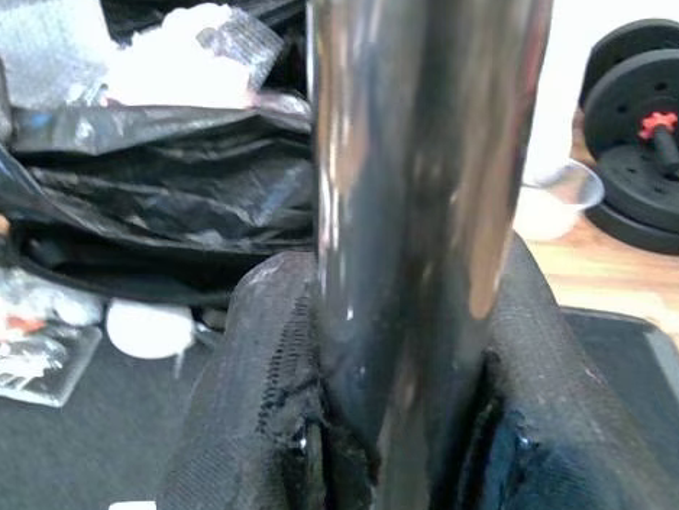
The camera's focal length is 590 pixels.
Camera-to-shiny metal pole @ x=424, y=148 range?
(A) 12.0cm (B) 6.3cm
Answer: (B)
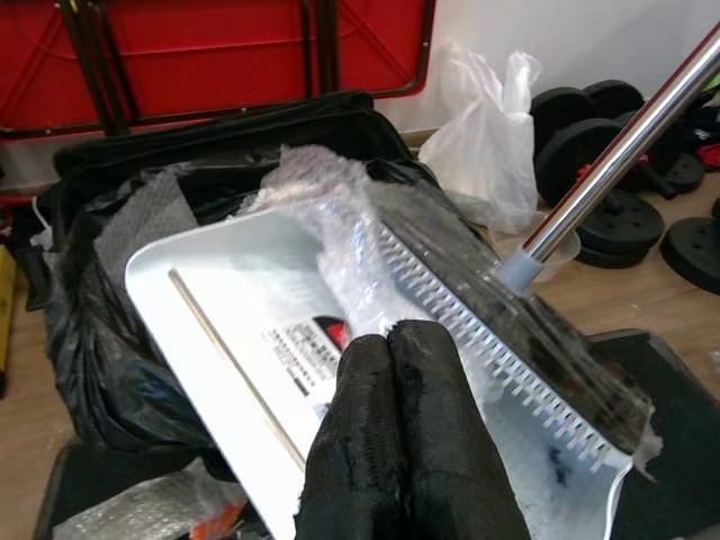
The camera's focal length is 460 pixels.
Camera-to-pixel x=406, y=271 range?
(A) 80.5cm (B) 27.1cm (C) 138.6cm (D) 46.7cm
Answer: (B)
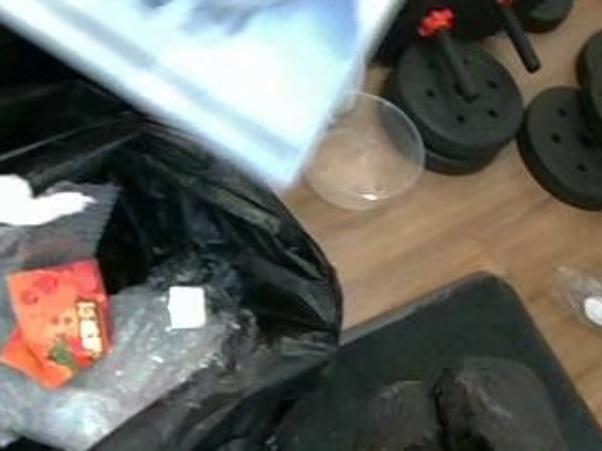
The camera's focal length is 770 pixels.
Camera-to-pixel x=317, y=65 range?
(A) 37.6cm (B) 17.3cm
Answer: (A)
